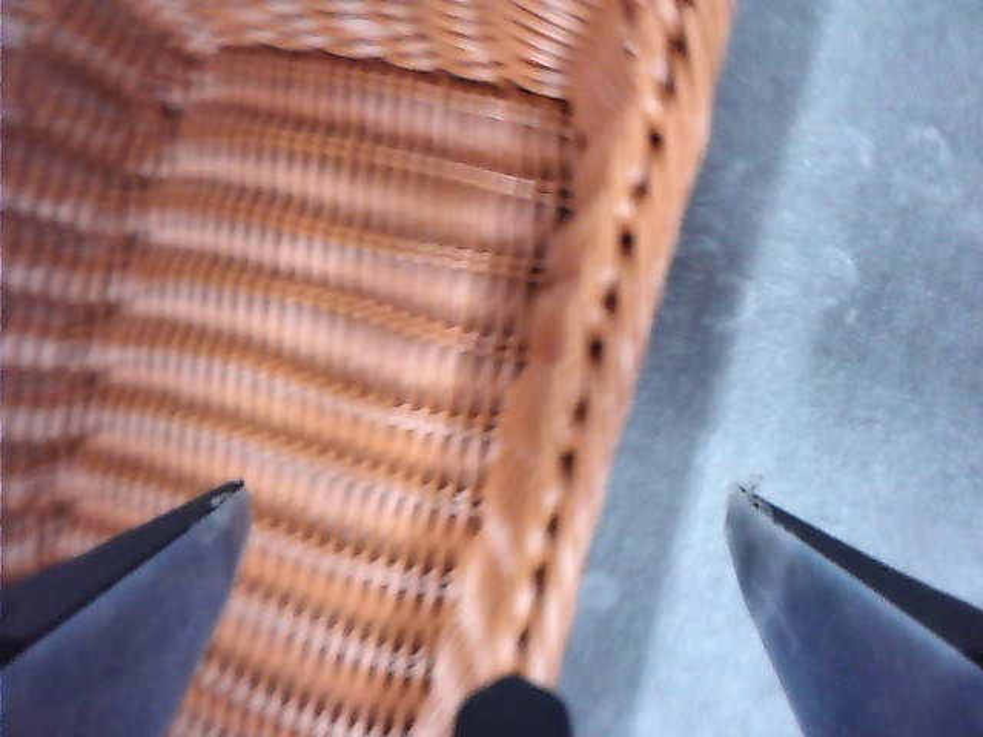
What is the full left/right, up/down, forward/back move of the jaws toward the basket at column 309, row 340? left 5.8 cm, then up 0.5 cm, then forward 8.1 cm
